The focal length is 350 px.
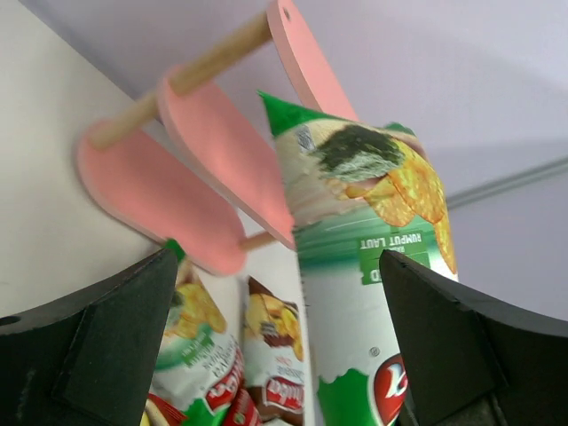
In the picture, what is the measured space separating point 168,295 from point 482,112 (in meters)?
0.800

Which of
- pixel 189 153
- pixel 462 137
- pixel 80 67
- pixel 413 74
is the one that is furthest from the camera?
pixel 462 137

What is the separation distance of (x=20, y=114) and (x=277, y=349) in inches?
22.04

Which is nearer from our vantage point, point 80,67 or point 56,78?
point 56,78

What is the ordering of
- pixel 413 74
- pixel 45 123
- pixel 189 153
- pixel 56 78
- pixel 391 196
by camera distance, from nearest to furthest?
pixel 391 196 < pixel 189 153 < pixel 45 123 < pixel 56 78 < pixel 413 74

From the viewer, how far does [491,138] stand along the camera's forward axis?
796 millimetres

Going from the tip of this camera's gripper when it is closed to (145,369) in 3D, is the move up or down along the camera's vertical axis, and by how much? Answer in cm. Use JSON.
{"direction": "down", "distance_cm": 3.3}

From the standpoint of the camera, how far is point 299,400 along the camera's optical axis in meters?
0.667

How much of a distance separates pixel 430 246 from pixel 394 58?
1.690ft

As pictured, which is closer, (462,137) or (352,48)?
(352,48)

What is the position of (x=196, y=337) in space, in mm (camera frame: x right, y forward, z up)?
(-122, 475, -167)

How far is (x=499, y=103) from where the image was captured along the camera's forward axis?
718mm

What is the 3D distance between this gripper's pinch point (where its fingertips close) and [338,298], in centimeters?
9.2

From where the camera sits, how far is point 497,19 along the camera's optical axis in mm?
579

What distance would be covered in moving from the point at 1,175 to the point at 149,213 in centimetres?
19.6

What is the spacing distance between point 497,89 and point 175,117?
63.7 centimetres

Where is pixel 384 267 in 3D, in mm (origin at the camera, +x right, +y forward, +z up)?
(44, 152, -23)

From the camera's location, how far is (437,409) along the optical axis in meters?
0.100

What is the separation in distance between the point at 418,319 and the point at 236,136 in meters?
0.477

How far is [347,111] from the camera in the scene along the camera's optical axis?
1.667 feet

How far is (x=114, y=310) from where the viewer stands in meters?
0.095

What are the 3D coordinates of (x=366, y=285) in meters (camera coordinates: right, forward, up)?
(0.052, 0.222, -0.044)

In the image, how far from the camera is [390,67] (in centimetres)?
64.1

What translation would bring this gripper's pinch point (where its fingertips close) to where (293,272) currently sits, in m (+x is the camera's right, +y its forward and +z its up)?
(0.025, 0.855, -0.142)

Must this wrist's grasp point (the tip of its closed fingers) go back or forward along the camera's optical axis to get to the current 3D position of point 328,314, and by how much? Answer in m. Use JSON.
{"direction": "forward", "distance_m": 0.080}

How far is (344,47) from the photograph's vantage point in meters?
0.607

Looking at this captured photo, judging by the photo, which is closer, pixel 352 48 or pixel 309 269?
pixel 309 269
